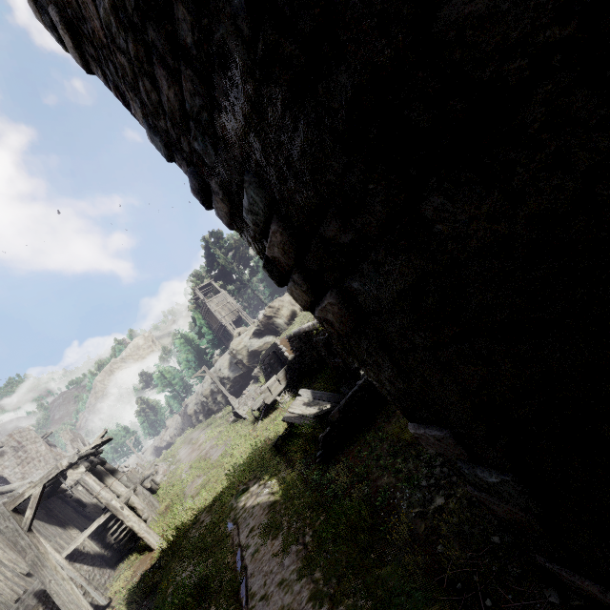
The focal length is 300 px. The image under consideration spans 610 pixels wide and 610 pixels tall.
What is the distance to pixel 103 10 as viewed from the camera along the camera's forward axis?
2693 millimetres

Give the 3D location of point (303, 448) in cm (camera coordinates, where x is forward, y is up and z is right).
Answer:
(982, -462, -5)

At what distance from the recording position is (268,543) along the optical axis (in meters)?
7.01

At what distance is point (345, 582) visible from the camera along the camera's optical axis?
15.7ft

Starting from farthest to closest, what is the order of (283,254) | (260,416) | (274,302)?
(274,302), (260,416), (283,254)

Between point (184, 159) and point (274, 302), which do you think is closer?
point (184, 159)

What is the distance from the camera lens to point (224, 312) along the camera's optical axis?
38.7m

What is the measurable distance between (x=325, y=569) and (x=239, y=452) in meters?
9.81

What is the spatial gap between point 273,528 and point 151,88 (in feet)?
28.3

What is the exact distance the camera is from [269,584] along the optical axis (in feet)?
19.4

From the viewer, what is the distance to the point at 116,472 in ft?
51.7

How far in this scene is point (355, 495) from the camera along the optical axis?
6.40 m

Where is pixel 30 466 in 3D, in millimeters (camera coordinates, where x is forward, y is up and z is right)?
(23359, -12373, -20987)

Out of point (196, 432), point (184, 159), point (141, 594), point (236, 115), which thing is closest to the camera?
point (236, 115)

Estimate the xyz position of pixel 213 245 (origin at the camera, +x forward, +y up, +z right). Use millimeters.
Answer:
(44188, 8630, -13325)

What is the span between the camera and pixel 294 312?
98.2ft

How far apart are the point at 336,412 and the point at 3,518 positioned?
8349 mm

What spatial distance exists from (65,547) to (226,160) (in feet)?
53.0

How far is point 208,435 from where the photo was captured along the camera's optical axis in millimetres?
22031

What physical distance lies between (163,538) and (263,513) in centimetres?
582

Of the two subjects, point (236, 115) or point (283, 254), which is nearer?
point (236, 115)

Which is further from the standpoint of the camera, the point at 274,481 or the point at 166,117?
the point at 274,481

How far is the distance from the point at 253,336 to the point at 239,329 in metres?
2.48
